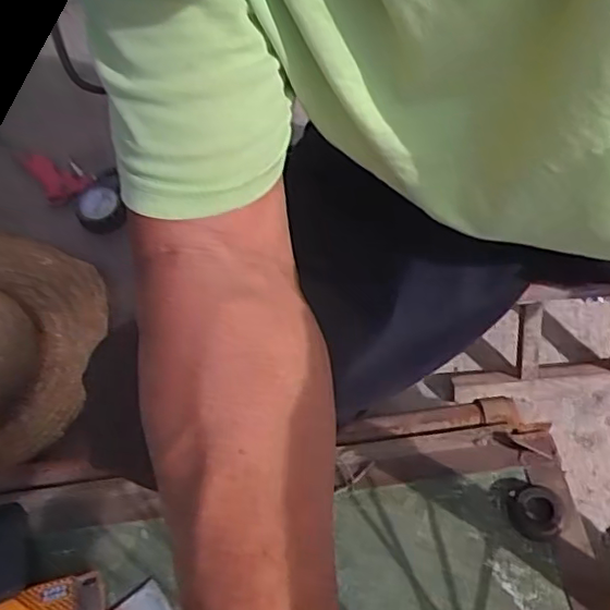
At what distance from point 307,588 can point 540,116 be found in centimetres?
19.0

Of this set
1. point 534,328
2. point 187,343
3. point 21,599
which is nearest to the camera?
point 187,343

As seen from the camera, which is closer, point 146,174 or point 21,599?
point 146,174

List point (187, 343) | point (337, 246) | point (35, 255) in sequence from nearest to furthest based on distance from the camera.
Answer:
1. point (187, 343)
2. point (337, 246)
3. point (35, 255)

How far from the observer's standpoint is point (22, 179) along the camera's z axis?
1.097 metres

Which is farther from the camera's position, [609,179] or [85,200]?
[85,200]

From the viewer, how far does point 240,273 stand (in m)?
0.305

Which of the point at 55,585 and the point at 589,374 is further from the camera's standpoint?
the point at 589,374

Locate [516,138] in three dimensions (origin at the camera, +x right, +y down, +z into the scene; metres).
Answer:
(0.084, -0.066, 0.260)

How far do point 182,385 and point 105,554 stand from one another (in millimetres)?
299

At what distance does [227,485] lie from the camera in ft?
0.783

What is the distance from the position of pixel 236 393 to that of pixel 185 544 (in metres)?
0.060

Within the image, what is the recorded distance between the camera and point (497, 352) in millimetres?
853

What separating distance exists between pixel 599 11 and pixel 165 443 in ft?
0.704

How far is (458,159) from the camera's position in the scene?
0.295 metres

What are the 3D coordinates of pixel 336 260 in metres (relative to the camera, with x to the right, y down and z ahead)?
(0.019, -0.027, 0.403)

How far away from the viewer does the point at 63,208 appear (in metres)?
1.070

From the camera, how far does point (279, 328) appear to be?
29.7 centimetres

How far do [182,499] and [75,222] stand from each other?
89.2cm

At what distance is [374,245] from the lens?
0.423m

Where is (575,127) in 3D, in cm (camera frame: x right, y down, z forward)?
(9.9, -6.5, 23.9)

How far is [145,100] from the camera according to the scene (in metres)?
0.276

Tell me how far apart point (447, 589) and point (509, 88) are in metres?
0.364
